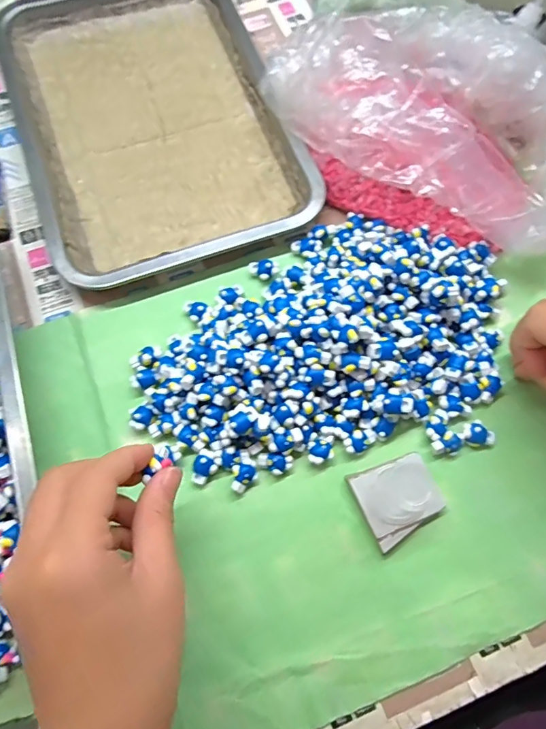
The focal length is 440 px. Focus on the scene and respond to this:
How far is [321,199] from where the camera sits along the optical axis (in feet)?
1.14

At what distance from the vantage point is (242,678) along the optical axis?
0.798 feet

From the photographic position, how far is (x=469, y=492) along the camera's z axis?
0.930ft

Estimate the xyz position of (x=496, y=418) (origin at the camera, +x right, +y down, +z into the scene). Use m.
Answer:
(0.154, 0.039, 0.302)

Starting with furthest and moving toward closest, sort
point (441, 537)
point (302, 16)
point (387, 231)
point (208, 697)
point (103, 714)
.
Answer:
point (302, 16)
point (387, 231)
point (441, 537)
point (208, 697)
point (103, 714)

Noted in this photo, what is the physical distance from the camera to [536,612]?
0.841ft

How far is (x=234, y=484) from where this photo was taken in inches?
10.74

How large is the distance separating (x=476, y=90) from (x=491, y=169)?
66mm

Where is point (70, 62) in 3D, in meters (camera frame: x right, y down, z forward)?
(-0.185, -0.273, 0.414)

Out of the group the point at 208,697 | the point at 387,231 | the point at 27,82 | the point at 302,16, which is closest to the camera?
the point at 208,697

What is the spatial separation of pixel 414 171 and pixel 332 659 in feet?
1.03

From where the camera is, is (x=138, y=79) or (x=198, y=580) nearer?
(x=198, y=580)

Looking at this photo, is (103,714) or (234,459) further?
(234,459)

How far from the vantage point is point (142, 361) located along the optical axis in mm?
302

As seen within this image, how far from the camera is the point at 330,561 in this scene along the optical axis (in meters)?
0.27

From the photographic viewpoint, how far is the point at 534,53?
12.38 inches

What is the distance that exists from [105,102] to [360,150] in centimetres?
23.5

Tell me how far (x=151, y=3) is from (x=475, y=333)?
1.427ft

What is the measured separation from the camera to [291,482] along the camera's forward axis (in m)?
0.28

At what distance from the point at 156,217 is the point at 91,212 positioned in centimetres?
5.3

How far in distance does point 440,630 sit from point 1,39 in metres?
0.57

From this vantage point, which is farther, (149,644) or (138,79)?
(138,79)

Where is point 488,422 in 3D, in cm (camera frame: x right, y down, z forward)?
(14.8, 4.1, 30.1)
